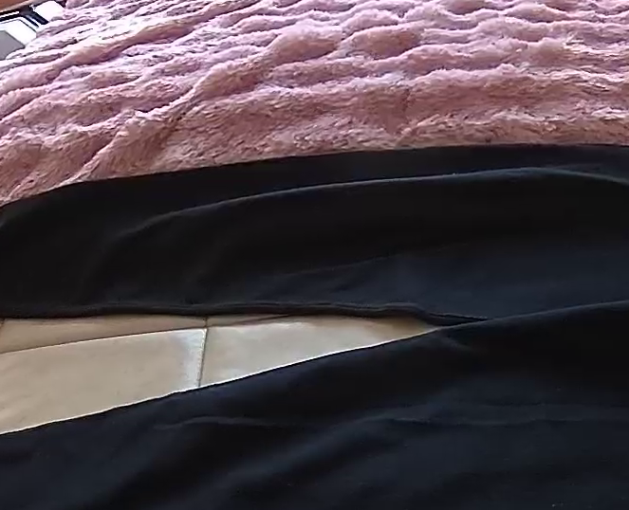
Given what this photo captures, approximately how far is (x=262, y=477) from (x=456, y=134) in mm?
347

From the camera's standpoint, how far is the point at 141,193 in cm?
58.8

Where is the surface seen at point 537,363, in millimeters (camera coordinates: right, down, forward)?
(137, 66, 416)

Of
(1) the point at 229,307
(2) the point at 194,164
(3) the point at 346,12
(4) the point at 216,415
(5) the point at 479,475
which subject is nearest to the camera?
(5) the point at 479,475

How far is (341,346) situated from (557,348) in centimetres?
14.3

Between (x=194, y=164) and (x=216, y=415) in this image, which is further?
(x=194, y=164)

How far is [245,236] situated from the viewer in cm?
54.8

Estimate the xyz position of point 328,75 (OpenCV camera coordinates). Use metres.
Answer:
(0.011, -0.178, 0.679)

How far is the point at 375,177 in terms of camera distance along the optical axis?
0.571 m

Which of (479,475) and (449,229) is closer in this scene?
(479,475)

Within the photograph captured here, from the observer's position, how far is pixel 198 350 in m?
0.487

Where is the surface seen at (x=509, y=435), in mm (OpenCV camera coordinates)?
(112, 103, 384)

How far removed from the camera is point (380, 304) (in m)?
0.482

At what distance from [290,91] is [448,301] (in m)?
0.277

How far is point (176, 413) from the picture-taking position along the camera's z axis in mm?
431

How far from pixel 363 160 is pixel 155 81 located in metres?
0.247

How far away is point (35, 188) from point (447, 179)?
367mm

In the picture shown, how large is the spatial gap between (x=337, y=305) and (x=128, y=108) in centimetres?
32.4

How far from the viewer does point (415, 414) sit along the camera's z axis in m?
0.409

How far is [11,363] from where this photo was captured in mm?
511

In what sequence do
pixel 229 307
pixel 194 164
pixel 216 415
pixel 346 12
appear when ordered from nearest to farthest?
pixel 216 415, pixel 229 307, pixel 194 164, pixel 346 12

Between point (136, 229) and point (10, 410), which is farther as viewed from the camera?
point (136, 229)

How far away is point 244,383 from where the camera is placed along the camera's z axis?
1.451 ft
